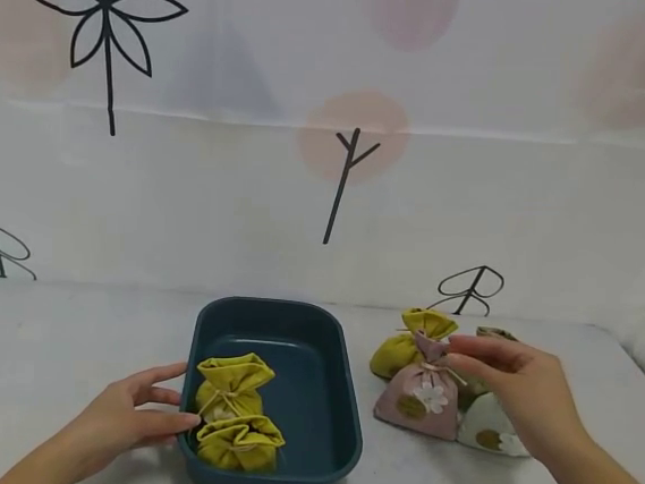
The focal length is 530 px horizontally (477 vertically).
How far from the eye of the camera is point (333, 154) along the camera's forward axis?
57.8 centimetres

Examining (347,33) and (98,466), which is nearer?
(98,466)

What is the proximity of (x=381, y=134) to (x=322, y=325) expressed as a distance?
0.26 m

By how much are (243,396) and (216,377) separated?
0.138 ft

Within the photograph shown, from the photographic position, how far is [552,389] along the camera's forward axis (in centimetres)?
44.9

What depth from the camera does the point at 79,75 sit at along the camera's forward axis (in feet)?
1.64

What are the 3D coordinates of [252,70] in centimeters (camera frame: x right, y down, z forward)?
(-6.8, -18.6, 50.9)

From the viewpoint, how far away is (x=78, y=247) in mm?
645

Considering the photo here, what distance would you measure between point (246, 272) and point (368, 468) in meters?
0.29

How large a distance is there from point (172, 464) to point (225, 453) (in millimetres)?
83

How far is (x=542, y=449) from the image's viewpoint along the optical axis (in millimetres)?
437

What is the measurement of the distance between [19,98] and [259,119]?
0.25m

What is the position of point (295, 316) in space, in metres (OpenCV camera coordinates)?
(-0.033, 0.100, 0.649)

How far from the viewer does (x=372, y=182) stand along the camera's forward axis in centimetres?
61.3

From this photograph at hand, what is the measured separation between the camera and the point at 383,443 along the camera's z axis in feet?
1.86

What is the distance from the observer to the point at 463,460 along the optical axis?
557 mm

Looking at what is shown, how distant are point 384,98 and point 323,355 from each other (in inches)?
12.66

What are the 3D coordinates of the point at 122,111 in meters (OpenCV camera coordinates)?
(-0.208, -0.151, 0.527)

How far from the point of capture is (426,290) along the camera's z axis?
2.400 ft
